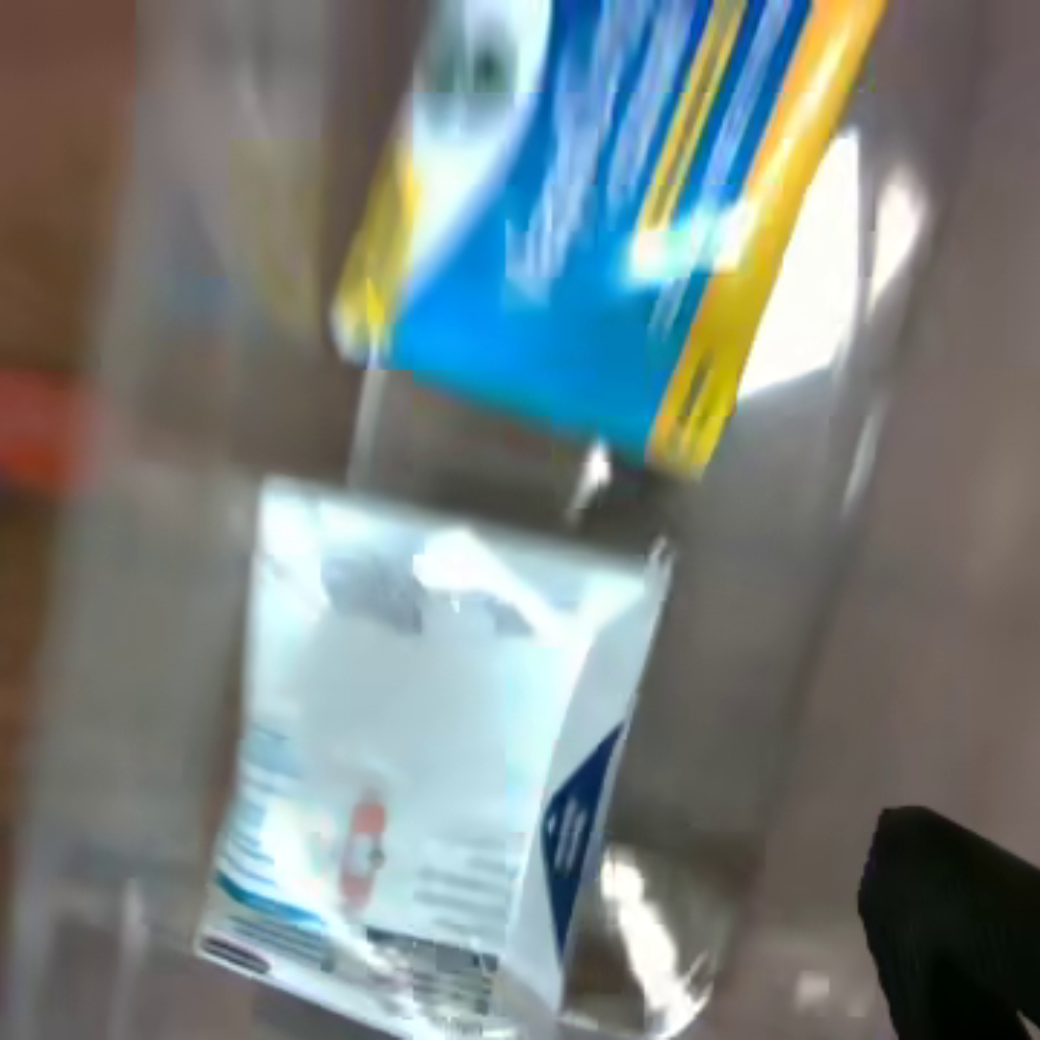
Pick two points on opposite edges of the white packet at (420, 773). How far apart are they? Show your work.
Actual size ≈ 7.0 cm
Edge pixels: (244, 734), (602, 815)
Apparent size = √((602 - 244)² + (815 - 734)²) = 367 px
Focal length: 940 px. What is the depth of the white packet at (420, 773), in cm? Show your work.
Depth = focal length × actual size / apparent size = 940 × 7.0 / 367 = 17.9 cm
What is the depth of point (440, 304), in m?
0.172
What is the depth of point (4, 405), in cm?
21.2
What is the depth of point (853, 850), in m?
0.205
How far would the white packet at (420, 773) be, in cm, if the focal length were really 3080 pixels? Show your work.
Depth = focal length × actual size / apparent size = 3080 × 7.0 / 367 = 58.7 cm
